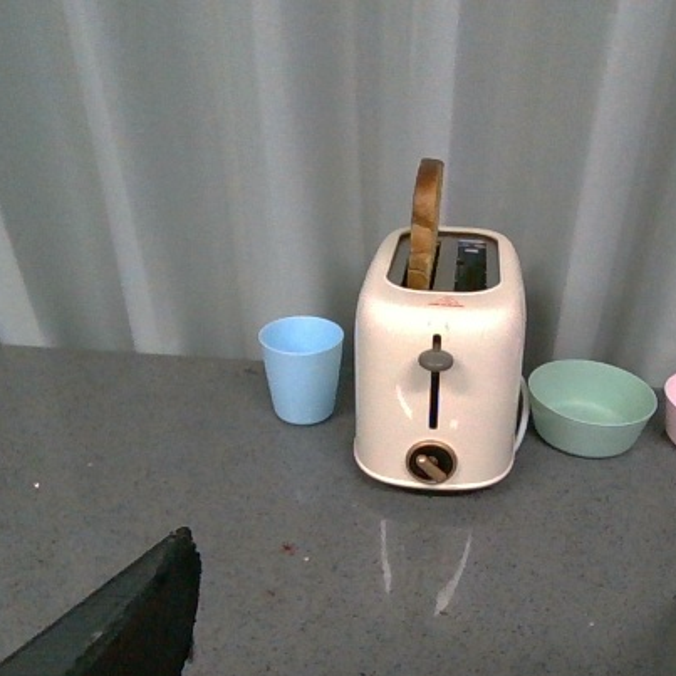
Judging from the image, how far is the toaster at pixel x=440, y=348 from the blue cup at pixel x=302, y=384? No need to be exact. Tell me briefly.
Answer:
About 19 centimetres.
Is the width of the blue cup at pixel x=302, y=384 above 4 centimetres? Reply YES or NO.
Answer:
YES
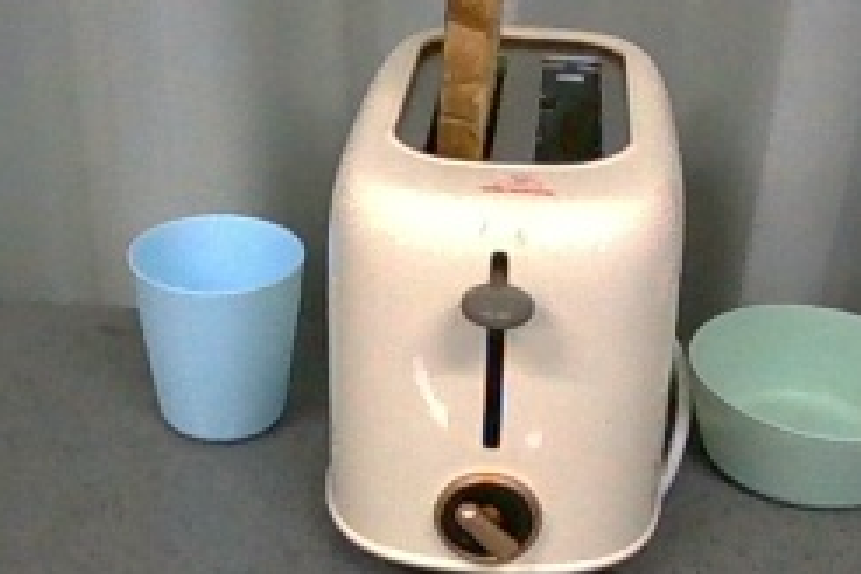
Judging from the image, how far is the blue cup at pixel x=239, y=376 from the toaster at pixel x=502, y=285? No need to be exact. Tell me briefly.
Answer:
About 20 centimetres.
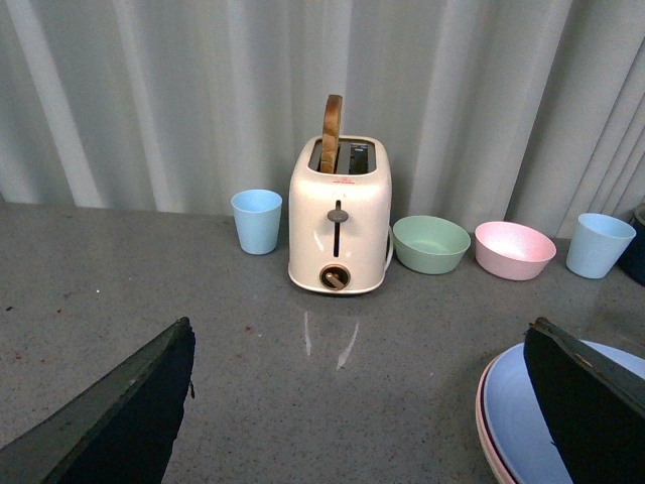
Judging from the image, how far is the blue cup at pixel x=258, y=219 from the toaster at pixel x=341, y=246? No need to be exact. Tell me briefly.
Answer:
About 17 centimetres.
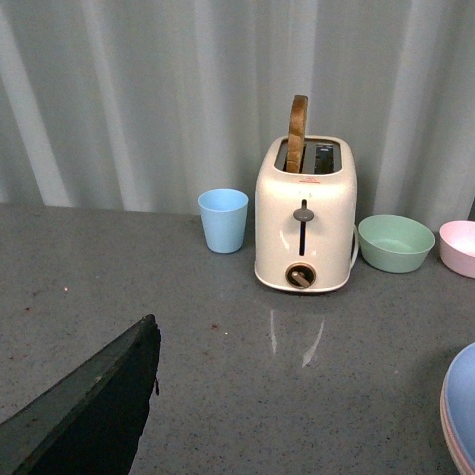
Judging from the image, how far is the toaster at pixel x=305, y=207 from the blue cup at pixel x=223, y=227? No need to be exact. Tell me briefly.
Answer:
About 19 centimetres.
